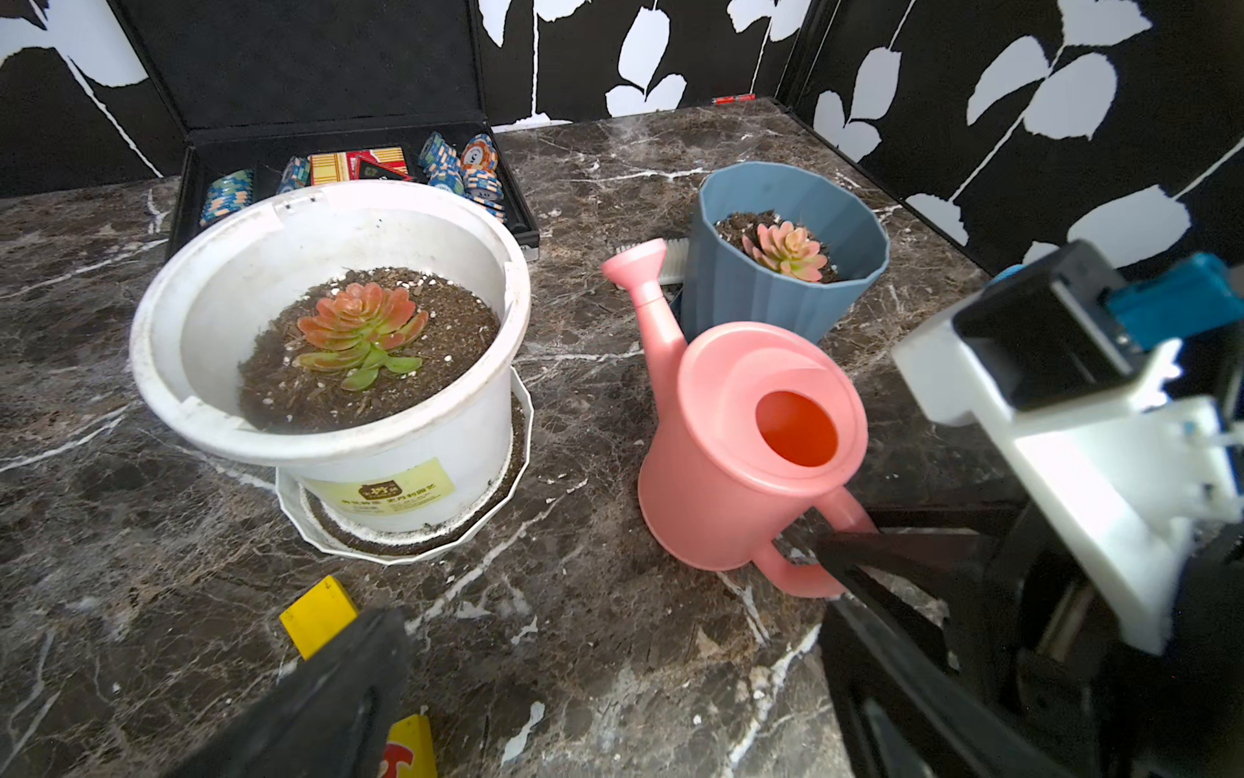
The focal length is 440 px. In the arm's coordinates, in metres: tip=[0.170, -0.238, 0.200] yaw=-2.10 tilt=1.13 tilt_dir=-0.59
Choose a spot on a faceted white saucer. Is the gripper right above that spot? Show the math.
Faceted white saucer: at (403, 548)
Spot straight below the gripper: (565, 692)
Offset right in the image ~ -0.105 m
Offset up in the image ~ 0.069 m
Image right, in the arm's axes = (cos(yaw), sin(yaw)) = (cos(-2.10), sin(-2.10)) = (-0.505, -0.863)
Image up, in the arm's axes = (-sin(yaw), cos(yaw)) = (0.863, -0.505)
Move = offset right * image right + offset up * image up = -0.105 * (-0.505, -0.863) + 0.069 * (0.863, -0.505) = (0.113, 0.056) m
New position = tip + move = (0.170, -0.238) + (0.113, 0.056) = (0.283, -0.182) m
Distance to move = sqrt(0.113**2 + 0.056**2) = 0.126 m
Lined up (within 0.02 m)? 0.126 >= 0.02, so no
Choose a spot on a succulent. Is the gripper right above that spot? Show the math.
Succulent: at (360, 327)
Spot straight below the gripper: (565, 692)
Offset right in the image ~ -0.122 m
Offset up in the image ~ 0.142 m
Image right, in the arm's axes = (cos(yaw), sin(yaw)) = (cos(-2.10), sin(-2.10)) = (-0.505, -0.863)
Image up, in the arm's axes = (-sin(yaw), cos(yaw)) = (0.863, -0.505)
Move = offset right * image right + offset up * image up = -0.122 * (-0.505, -0.863) + 0.142 * (0.863, -0.505) = (0.184, 0.034) m
New position = tip + move = (0.170, -0.238) + (0.184, 0.034) = (0.354, -0.204) m
Distance to move = sqrt(0.184**2 + 0.034**2) = 0.187 m
Lined up (within 0.02 m)? 0.187 >= 0.02, so no
